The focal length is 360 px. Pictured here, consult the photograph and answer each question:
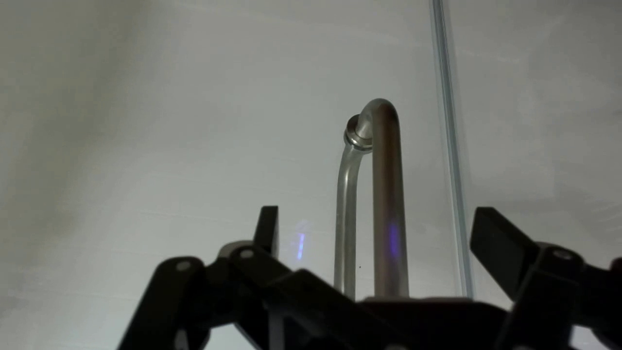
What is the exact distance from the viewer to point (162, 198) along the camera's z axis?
895mm

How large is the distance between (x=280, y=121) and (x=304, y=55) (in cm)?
23.9

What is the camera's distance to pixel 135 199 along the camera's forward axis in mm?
886

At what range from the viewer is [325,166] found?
0.97 m

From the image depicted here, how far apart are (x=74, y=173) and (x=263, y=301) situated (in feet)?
3.21

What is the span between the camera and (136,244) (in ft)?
2.79

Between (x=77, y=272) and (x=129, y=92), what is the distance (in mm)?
484

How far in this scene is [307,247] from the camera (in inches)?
35.17

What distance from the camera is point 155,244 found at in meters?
0.86

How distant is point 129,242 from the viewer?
0.85 metres

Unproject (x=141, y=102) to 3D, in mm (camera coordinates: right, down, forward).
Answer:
(-469, -202, 977)

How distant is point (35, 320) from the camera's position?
2.539 feet

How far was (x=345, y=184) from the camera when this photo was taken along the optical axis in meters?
0.33

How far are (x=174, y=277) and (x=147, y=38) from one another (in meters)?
1.13

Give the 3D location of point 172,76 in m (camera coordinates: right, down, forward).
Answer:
(-0.399, -0.285, 1.014)

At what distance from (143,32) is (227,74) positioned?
28.3cm

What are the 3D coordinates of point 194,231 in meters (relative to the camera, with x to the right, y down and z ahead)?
(-0.293, 0.134, 0.878)

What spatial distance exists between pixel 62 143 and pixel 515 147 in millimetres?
1222
